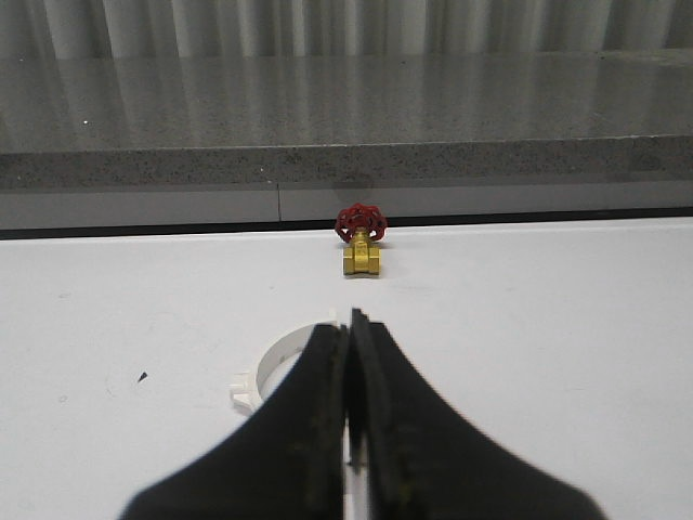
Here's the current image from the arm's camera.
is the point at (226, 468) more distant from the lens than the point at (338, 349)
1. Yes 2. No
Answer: 2. No
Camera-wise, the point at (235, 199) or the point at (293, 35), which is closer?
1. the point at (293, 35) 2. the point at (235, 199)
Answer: 2. the point at (235, 199)
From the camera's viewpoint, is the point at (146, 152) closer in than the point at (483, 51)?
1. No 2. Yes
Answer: 2. Yes
